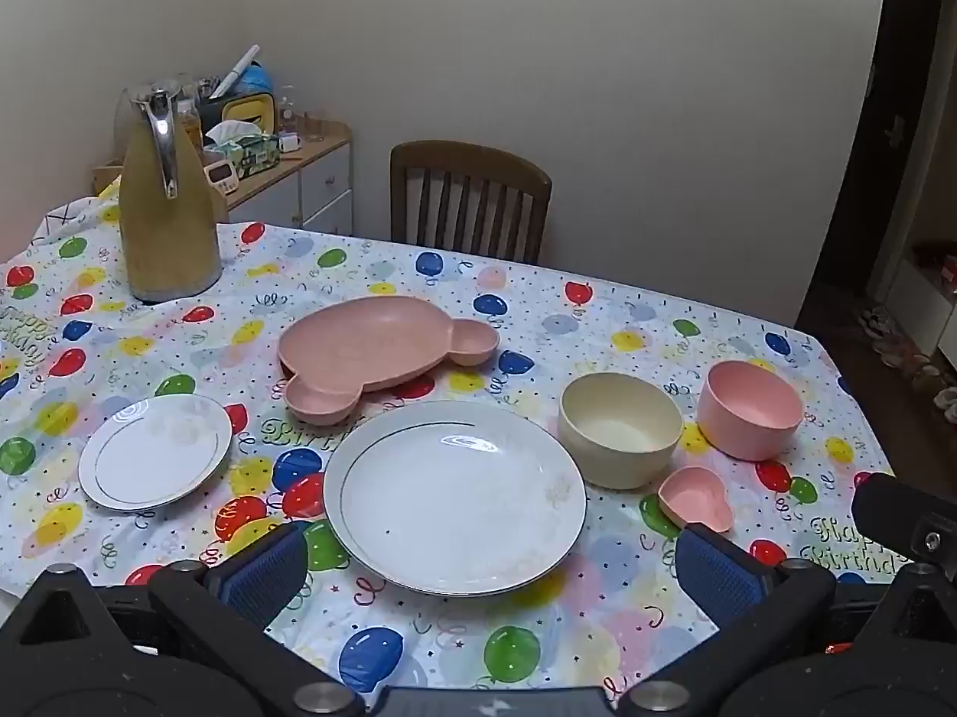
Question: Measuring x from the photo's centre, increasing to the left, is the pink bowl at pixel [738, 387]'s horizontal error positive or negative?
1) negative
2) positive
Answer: 1) negative

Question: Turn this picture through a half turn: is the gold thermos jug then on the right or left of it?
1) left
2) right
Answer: 2) right

